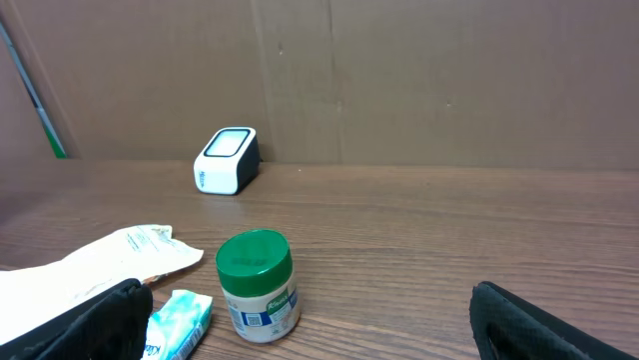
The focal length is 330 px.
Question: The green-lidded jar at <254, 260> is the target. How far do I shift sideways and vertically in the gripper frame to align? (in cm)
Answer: Left 5.4cm / down 10.6cm.

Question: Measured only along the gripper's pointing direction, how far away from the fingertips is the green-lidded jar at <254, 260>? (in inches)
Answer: Approx. 5.9in.

